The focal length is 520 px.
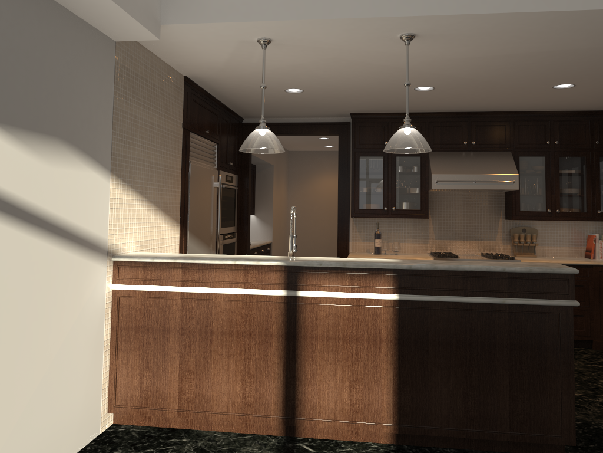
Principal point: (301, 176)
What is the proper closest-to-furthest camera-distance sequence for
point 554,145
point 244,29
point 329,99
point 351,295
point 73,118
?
point 73,118, point 351,295, point 244,29, point 329,99, point 554,145

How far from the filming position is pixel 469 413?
3.04m

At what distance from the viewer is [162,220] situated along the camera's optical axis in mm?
4187

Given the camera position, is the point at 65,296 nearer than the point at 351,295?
Yes

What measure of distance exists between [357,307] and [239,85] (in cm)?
264

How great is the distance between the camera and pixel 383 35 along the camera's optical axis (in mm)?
3506

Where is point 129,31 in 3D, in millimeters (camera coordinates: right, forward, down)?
(-1064, 3211, -899)

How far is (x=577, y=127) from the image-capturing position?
5.93 m

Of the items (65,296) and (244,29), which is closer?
(65,296)

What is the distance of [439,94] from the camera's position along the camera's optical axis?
5.23 meters

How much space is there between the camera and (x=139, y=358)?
10.9 feet

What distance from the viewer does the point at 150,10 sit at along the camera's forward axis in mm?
3214

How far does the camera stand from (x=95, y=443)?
3.10 meters

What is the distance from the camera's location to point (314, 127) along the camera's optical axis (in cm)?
662

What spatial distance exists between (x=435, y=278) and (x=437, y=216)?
335 centimetres

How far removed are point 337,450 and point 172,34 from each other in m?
2.85

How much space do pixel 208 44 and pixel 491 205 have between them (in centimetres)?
410

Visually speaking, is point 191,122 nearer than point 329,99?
Yes

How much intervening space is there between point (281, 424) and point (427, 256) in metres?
3.19

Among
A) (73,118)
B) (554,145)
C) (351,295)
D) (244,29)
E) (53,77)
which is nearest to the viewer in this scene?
(53,77)

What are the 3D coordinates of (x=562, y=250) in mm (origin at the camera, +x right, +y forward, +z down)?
(3075, 6136, 868)

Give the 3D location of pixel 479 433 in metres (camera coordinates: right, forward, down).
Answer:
(1.03, 3.02, 1.48)

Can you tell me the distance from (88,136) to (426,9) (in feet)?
7.11
